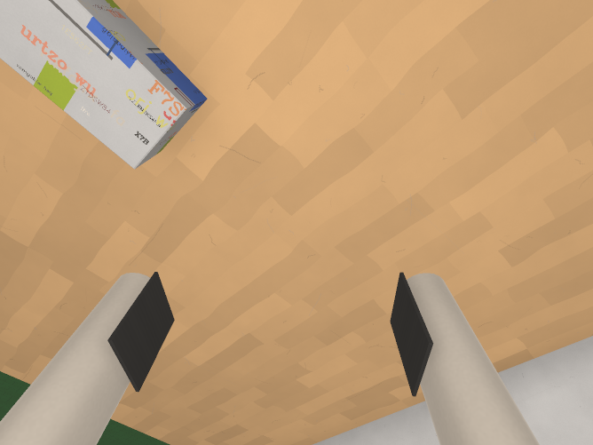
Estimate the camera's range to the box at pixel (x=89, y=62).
16.3 cm.
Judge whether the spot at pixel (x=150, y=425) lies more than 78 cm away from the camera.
No.
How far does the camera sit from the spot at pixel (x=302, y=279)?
29.3 cm.
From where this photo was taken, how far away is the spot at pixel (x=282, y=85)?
20.1 cm.
